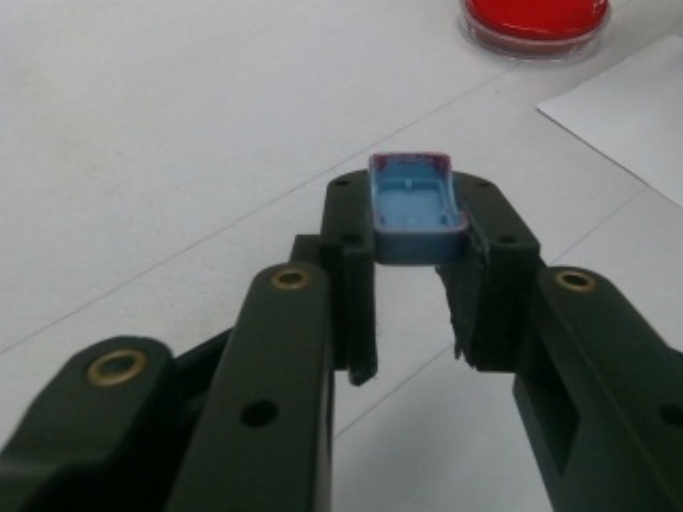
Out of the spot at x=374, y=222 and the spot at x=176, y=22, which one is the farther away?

The spot at x=176, y=22.

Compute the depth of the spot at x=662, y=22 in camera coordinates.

~24.7 centimetres.

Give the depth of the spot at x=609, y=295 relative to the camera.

~7.2 centimetres.

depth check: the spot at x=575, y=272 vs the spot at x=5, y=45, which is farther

The spot at x=5, y=45.

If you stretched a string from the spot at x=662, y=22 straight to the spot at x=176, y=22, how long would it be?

~28.1 centimetres.

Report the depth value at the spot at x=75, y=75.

~25.7 centimetres.

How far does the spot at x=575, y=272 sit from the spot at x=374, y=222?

~3.9 centimetres.

